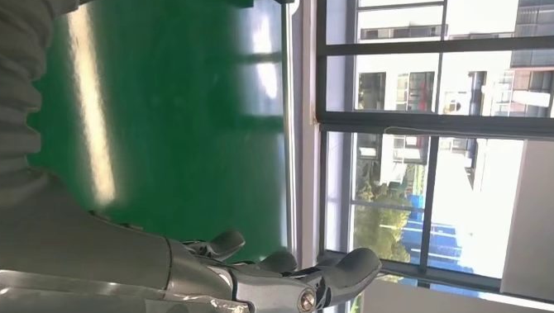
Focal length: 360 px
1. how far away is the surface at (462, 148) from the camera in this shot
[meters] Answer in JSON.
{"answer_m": 2.14}
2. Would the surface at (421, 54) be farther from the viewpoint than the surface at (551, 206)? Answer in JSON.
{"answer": true}
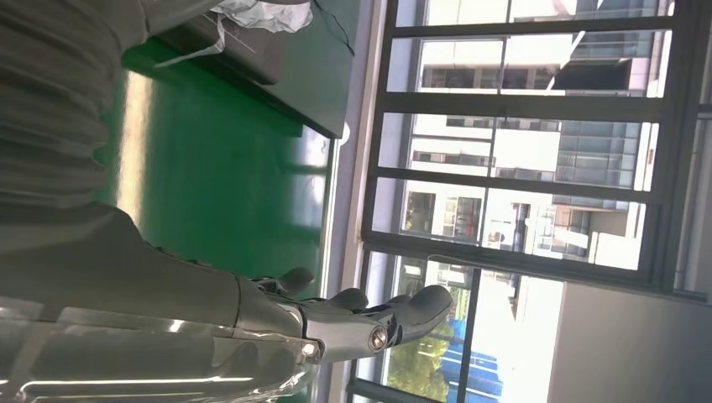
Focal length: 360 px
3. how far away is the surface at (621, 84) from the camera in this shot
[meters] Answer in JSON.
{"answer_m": 1.91}
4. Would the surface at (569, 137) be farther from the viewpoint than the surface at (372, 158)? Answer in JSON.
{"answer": false}
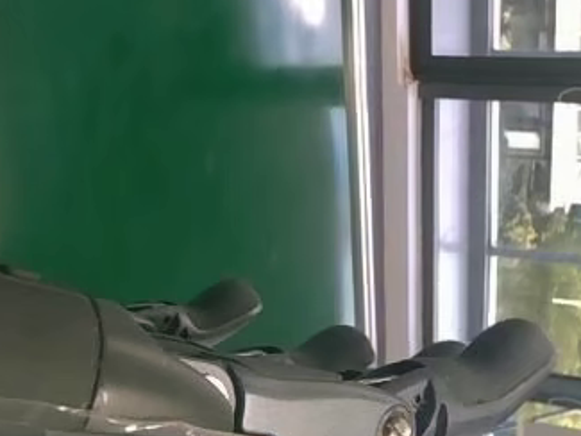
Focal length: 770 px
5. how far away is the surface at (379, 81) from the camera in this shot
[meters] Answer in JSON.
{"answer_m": 2.26}
